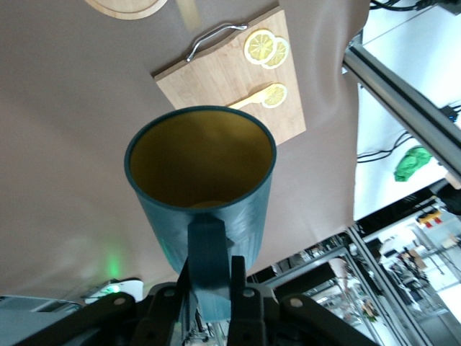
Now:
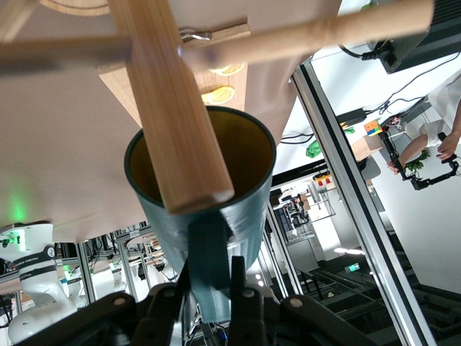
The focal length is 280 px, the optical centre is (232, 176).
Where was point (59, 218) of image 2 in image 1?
[147, 274]
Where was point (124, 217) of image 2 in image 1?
hidden
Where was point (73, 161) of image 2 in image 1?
hidden
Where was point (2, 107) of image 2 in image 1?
[87, 131]
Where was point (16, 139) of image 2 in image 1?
[100, 168]
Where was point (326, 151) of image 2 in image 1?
[404, 116]
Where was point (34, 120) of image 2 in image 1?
[112, 143]
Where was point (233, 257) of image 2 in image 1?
on the gripper
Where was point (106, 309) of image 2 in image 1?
on the gripper
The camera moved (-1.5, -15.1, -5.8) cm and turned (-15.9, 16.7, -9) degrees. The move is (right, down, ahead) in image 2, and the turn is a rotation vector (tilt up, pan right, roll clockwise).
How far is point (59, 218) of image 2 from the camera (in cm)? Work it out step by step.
In image 1: (147, 274)
Lens distortion: small
Corrected for the turn = (147, 274) rotated by (15.9, -16.7, 9) degrees = (44, 178)
Shift in y = 178 − 218 = -40 px
Pixels from centre = 178 − 176 = 2 px
Depth = (focal length × move down − pixels from centre × move ahead) / shift = (280 × (-15.1) − 2 × (-5.8)) / (-40) = (-4228 − (-11.6)) / (-40) = -4216.4 / (-40) = 105.4 cm
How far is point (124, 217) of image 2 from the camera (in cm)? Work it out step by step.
In image 1: hidden, so can't triangulate
Depth ≈ 145.1 cm
